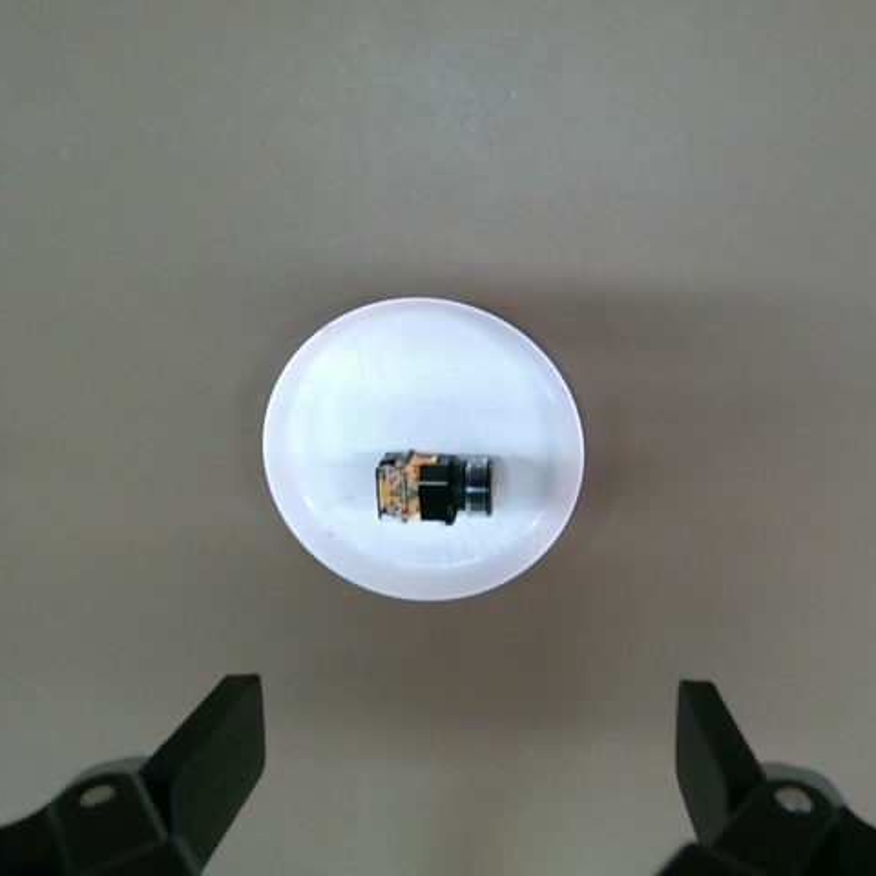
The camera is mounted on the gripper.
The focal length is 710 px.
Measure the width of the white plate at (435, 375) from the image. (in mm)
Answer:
185 mm.
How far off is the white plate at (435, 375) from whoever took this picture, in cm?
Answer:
41.1 cm.
